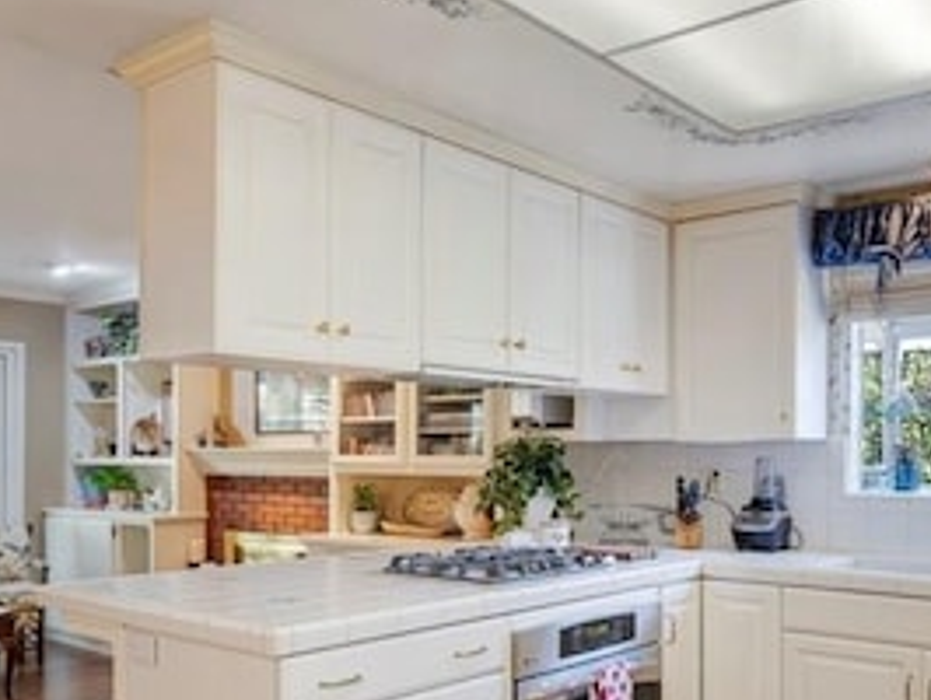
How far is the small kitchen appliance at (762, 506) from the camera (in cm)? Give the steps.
Opposite edges: (763, 457), (763, 552)
Physical size ≈ 36.5 cm
Size in pixels = 552 − 457 = 95 px
Focal length ≈ 1000 px
Distance from the camera = focal length × physical size ÷ size in pixels = 1000 × 36.5 ÷ 95 = 384.2 cm
